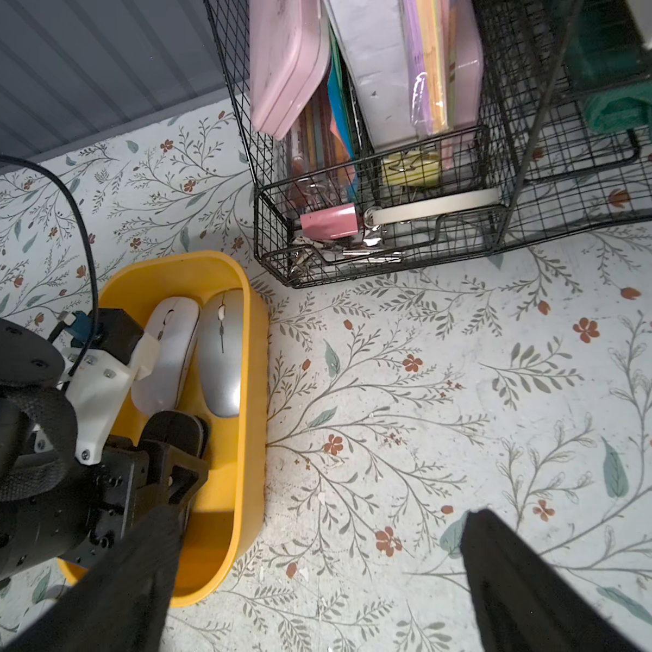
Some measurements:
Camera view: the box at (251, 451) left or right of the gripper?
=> Left
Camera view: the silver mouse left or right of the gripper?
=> Left
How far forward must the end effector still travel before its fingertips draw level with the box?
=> 5.6 in
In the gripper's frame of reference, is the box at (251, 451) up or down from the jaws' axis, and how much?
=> Down by 4.7 in
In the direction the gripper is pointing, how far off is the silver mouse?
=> 8.5 in
